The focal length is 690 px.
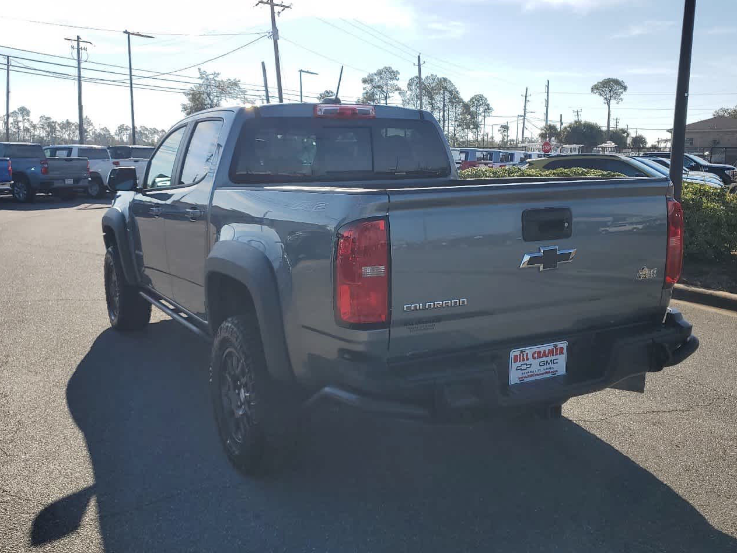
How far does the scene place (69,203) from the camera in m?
24.7

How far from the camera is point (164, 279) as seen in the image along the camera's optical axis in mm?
5243

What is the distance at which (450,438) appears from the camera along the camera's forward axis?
4.19 m

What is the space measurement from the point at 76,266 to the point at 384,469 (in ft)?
26.9

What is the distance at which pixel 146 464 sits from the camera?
386 cm

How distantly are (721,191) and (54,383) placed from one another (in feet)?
29.2

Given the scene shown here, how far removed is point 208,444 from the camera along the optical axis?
4144 mm

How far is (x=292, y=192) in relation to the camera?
10.7ft

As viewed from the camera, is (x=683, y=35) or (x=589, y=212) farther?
(x=683, y=35)

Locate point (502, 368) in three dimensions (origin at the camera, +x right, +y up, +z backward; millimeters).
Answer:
(607, -418, -3138)

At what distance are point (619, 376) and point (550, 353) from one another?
0.40 metres

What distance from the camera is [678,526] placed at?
3187 millimetres

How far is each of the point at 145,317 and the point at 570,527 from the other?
181 inches

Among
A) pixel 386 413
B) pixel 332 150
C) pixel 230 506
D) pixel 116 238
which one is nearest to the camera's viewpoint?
pixel 386 413

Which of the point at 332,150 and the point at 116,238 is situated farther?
the point at 116,238

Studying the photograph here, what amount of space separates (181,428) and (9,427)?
3.54ft

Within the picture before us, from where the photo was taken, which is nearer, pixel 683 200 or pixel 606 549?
pixel 606 549

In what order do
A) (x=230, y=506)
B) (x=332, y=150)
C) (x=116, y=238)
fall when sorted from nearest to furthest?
(x=230, y=506) → (x=332, y=150) → (x=116, y=238)

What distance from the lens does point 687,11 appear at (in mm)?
8398

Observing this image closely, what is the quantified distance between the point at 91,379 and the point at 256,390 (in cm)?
241

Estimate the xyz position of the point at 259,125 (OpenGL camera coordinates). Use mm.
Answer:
(-689, 961, -4369)

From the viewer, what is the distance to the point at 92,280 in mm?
9367

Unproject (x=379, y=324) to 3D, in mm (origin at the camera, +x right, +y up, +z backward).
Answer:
(43, -196, -2818)
